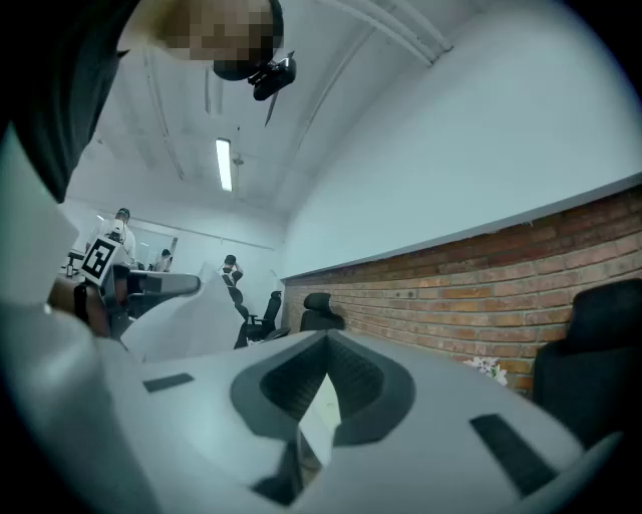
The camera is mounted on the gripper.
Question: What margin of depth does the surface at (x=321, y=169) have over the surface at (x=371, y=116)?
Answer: 1.10 m.

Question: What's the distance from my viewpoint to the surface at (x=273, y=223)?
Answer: 3.86 m.

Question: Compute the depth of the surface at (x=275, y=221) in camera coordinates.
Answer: 3.89 m.

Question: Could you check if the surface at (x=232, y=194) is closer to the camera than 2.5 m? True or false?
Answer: False.

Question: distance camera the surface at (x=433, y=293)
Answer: 0.64 m.

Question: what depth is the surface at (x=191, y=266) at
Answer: 2.82 m.

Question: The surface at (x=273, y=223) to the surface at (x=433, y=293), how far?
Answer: 3.86 m.

